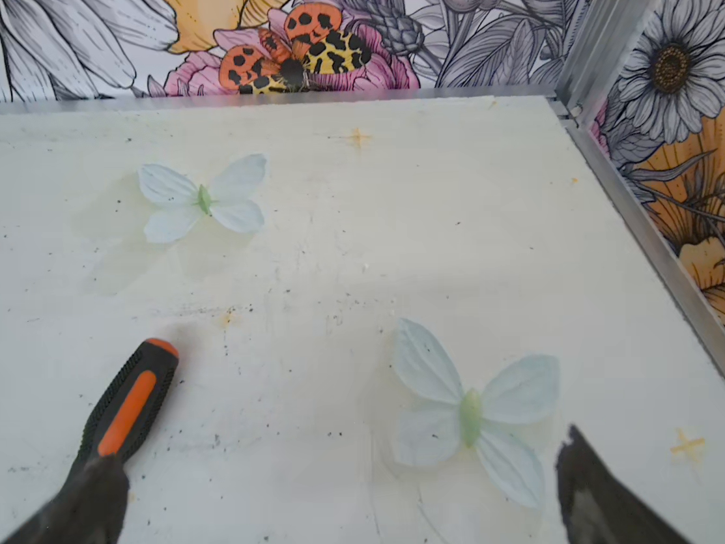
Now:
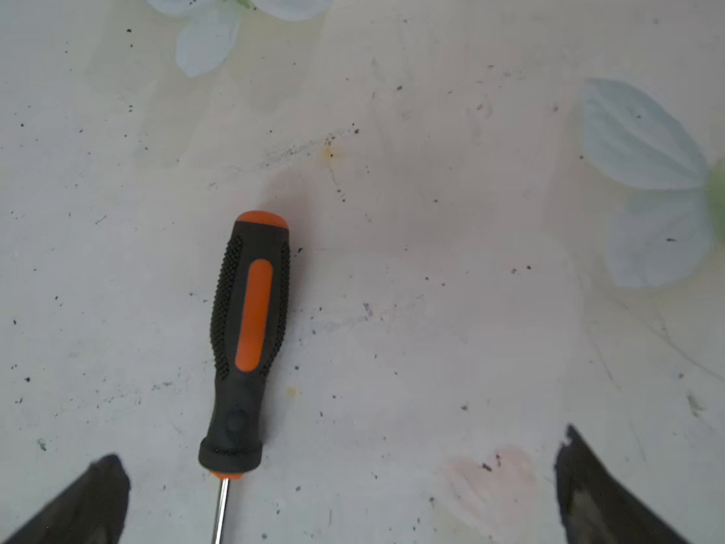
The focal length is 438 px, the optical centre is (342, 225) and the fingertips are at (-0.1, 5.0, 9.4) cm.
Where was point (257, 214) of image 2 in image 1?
[160, 341]
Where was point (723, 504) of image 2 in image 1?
out of view
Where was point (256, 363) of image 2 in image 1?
[116, 450]
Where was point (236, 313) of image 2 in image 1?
[115, 407]
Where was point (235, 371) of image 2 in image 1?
[95, 454]
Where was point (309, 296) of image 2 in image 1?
[174, 419]
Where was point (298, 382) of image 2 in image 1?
[140, 489]
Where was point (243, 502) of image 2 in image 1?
out of view
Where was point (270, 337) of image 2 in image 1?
[133, 433]
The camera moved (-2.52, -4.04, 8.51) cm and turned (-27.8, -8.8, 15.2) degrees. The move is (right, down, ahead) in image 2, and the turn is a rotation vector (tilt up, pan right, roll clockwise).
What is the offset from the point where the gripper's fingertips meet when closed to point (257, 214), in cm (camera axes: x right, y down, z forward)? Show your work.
Same point in image 1: (160, 341)
Lens distortion: small, but non-square pixels can throw off triangulation
Depth ≈ 18.2 cm
Right of the camera = (x - centre x) * depth / focal length = (257 - 342) * 18.2 / 438 = -3.5 cm
Down from the camera = (y - centre y) * depth / focal length = (214 - 225) * 18.2 / 438 = -0.5 cm
Offset = (right, down, depth) - fingertips = (-3.5, -0.5, 18.2) - (-0.1, 5.0, 9.4) = (-3.4, -5.5, 8.8) cm
Between the fingers? no
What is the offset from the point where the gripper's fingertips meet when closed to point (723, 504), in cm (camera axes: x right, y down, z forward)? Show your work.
Same point in image 1: out of view, so can't triangulate
Depth ≈ 15.2 cm
Right of the camera ≈ 13.3 cm
Down from the camera ≈ 9.0 cm
Offset = (right, down, depth) - fingertips = (13.3, 9.0, 15.2) - (-0.1, 5.0, 9.4) = (13.4, 4.0, 5.8) cm
Between the fingers? no
